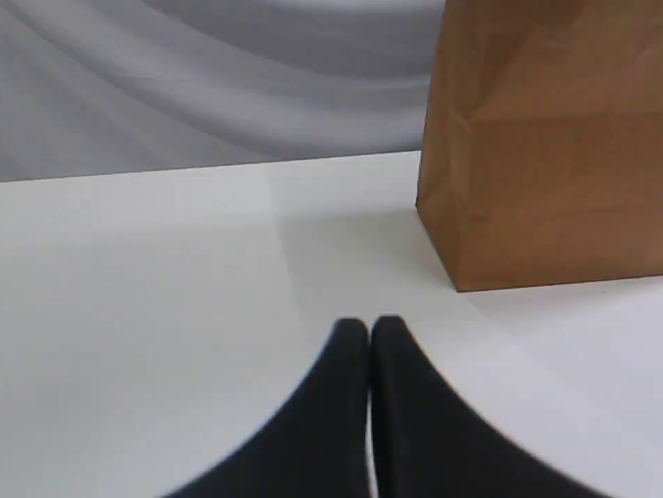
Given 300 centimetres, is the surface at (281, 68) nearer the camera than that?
Yes.
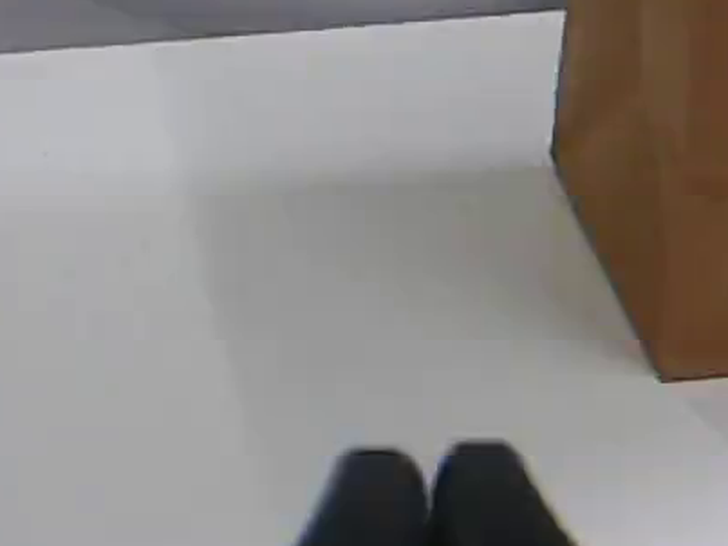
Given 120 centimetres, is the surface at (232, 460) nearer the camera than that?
Yes.
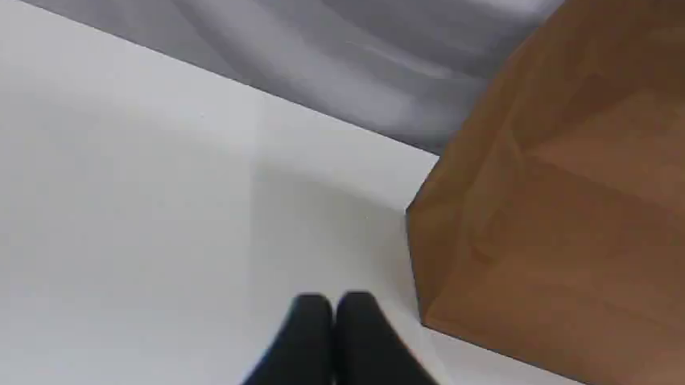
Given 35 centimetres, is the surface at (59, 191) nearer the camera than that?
No.
